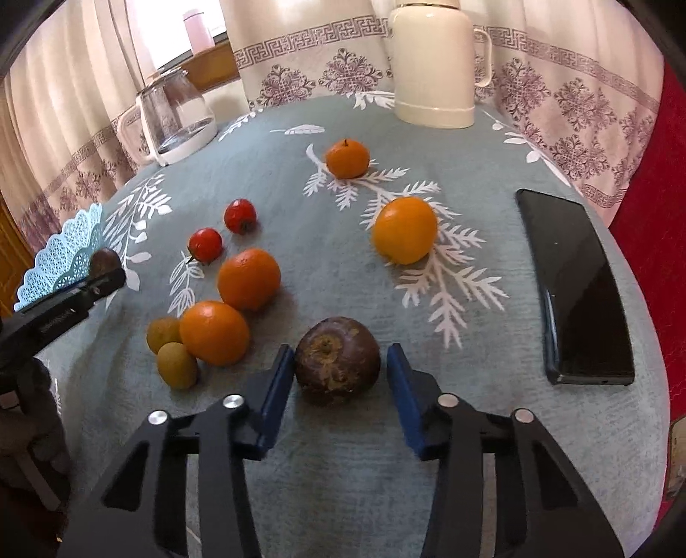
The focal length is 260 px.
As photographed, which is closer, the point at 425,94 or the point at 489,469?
the point at 489,469

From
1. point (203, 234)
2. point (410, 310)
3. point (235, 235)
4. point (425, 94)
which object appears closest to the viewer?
point (410, 310)

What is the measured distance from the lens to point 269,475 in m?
0.093

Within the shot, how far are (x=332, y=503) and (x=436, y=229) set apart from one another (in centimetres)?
15.1

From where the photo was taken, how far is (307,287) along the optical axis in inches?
6.31

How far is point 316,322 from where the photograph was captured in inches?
5.68

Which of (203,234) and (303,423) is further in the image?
(203,234)

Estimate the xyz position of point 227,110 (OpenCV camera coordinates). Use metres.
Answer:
(-0.305, -0.462, 0.552)

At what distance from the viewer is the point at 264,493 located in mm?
87

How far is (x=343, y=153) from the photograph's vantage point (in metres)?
0.212

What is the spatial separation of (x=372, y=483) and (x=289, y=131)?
41.2 centimetres

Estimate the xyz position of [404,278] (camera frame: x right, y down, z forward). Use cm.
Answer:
(3.7, -0.3, 15.3)

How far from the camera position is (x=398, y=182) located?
0.214 m

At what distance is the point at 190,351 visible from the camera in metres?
0.123

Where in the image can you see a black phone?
(575, 283)

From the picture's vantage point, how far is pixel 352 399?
0.376 feet

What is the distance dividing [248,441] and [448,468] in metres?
0.054
